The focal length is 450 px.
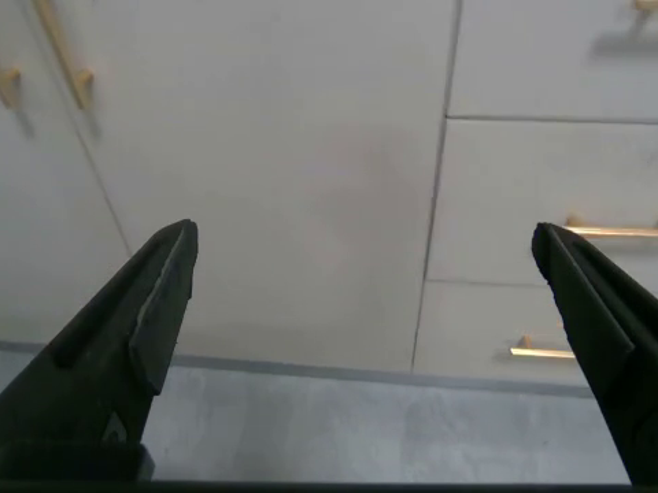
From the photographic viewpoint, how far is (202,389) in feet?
2.622

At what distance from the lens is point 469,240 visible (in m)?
0.494

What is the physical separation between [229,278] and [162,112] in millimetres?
227

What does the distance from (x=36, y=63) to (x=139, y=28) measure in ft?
0.396

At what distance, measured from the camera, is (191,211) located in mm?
520

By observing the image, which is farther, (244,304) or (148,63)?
(244,304)

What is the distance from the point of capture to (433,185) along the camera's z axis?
0.456 meters

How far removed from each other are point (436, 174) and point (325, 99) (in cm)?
13.4

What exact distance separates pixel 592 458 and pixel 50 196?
0.831 meters

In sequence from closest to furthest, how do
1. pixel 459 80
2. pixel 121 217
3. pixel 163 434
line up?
pixel 459 80
pixel 121 217
pixel 163 434

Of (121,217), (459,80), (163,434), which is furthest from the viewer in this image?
(163,434)

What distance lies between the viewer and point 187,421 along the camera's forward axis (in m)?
0.765

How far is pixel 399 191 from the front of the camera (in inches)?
18.29

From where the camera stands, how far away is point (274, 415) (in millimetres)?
762

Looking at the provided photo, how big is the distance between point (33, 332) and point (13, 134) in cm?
39.8

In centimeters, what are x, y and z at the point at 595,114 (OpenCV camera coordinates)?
(23.8, -11.8, 39.3)

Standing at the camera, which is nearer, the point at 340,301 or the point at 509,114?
the point at 509,114

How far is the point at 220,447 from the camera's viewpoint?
734mm

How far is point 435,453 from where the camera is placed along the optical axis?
69.0 cm

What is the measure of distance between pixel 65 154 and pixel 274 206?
0.776 feet

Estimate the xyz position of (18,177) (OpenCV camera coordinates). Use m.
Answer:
(-0.361, -0.081, 0.525)

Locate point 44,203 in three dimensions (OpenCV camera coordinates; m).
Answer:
(-0.343, -0.052, 0.545)
